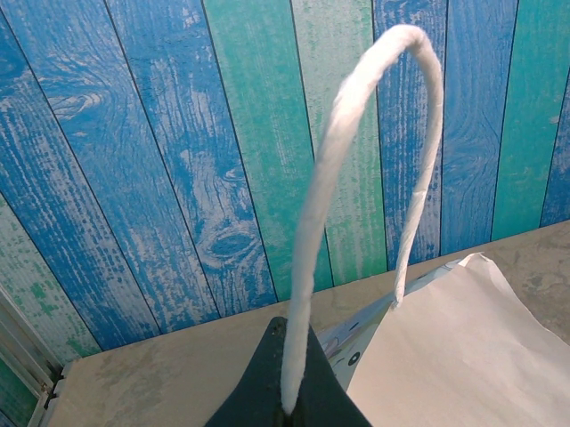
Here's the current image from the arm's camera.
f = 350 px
> Which one is more distant from the lens: the spot at (x=202, y=331) or the blue-green plank wall at pixel (x=134, y=178)?
The spot at (x=202, y=331).
> I need to know which is nearer the camera, the spot at (x=30, y=103) or the spot at (x=477, y=87).
The spot at (x=30, y=103).
> Estimate how far from the lens the spot at (x=232, y=350) is. Measure in centimeters.
48.1 centimeters.
> Tell me if the spot at (x=69, y=404) is beyond 100 centimeters from the camera. Reply YES or NO.
NO.
> So how far is the blue-green plank wall at pixel (x=134, y=178) from the spot at (x=477, y=87) (centimeters)?
47.2 centimeters.
> What's the depth to the spot at (x=332, y=221) (centimeters)?
52.3 centimeters.
> distance camera the spot at (x=98, y=322)
Measure in centimeters.
51.8 centimeters.
